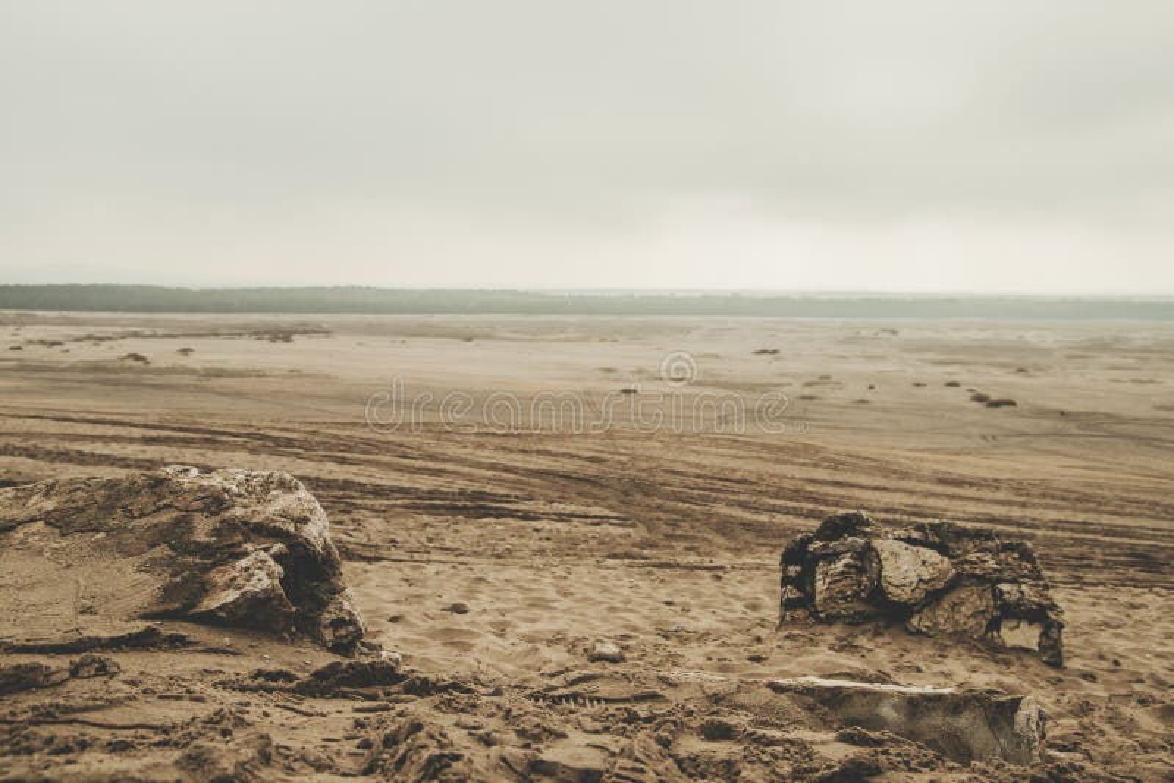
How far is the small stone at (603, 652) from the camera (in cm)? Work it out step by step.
Opposite edges: (586, 650), (624, 653)
Physical span ≈ 26.3 cm
Span in the image = √((624 − 586)² + (653 − 650)²) = 38 px
Focal length ≈ 730 px
Distance from the camera = focal length × physical span ÷ span in the image = 730 × 26.3 ÷ 38 = 505.2 cm
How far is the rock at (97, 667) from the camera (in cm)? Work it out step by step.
Opposite edges: (68, 668), (119, 664)
Physical span ≈ 23.0 cm
Span in the image = √((119 − 68)² + (668 − 664)²) = 51 px
Distance from the camera = focal length × physical span ÷ span in the image = 730 × 23.0 ÷ 51 = 329.2 cm
